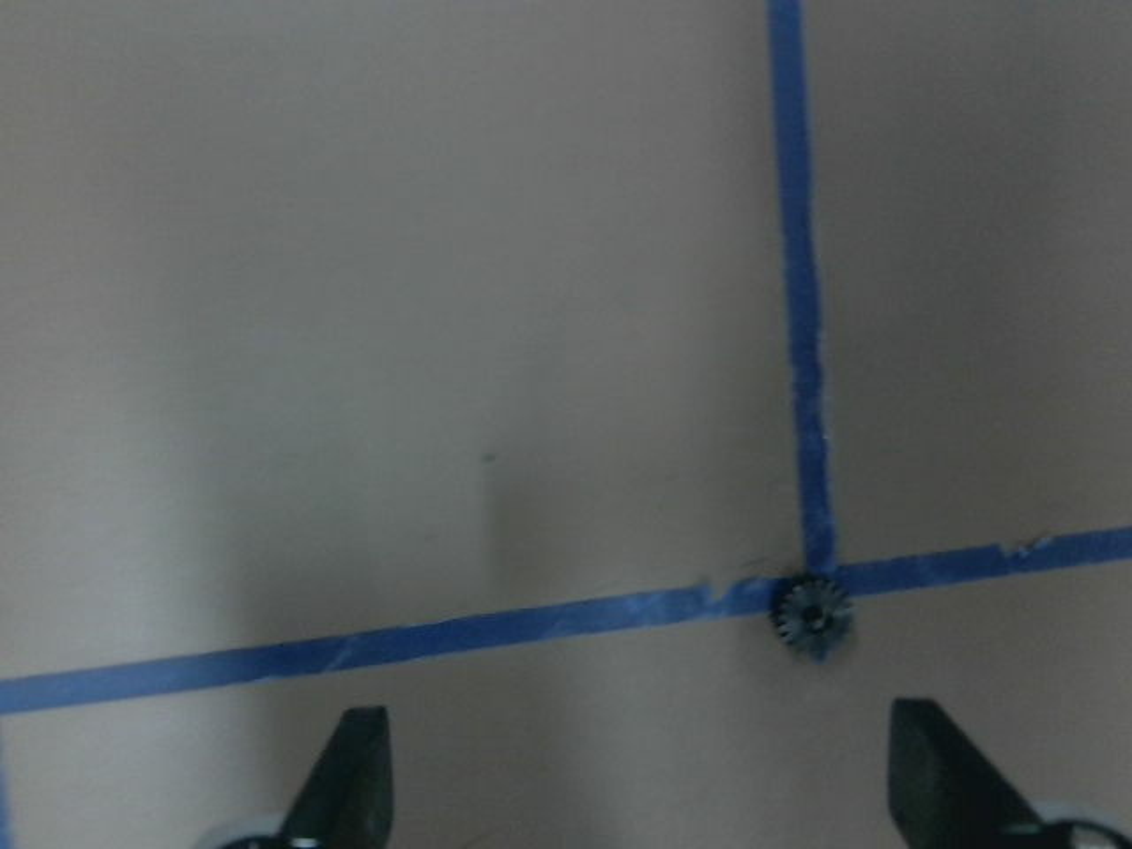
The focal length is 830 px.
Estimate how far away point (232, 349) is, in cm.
22.6
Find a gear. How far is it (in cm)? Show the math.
Location: (810, 611)
Edges: (775, 596), (848, 632)
Apparent span = √((848 − 775)² + (632 − 596)²) = 81 px
Real span ≈ 2.5 cm
Depth = focal length × real span / apparent span = 830 × 2.5 / 81 = 25.6 cm
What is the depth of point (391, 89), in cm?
22.1
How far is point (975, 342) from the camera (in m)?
0.24
